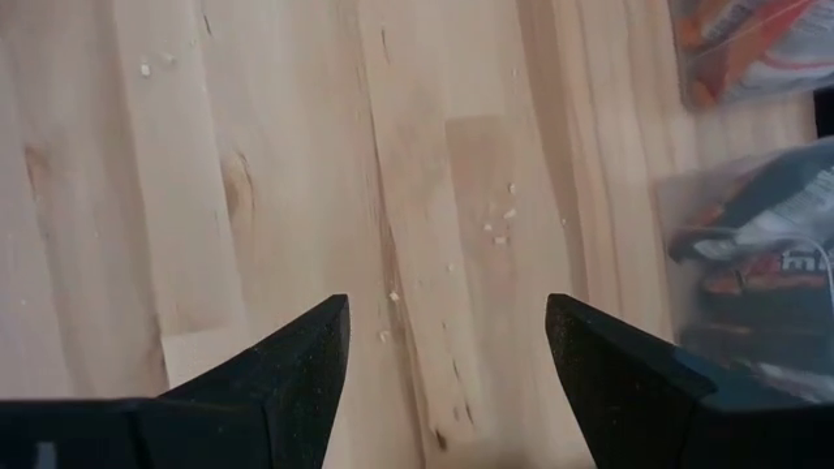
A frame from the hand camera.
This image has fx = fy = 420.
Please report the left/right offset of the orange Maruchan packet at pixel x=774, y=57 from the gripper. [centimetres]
right 21.9 cm
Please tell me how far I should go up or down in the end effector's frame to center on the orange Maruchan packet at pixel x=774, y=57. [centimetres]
up 6.9 cm
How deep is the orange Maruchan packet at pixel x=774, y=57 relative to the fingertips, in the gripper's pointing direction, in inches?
7.7 in
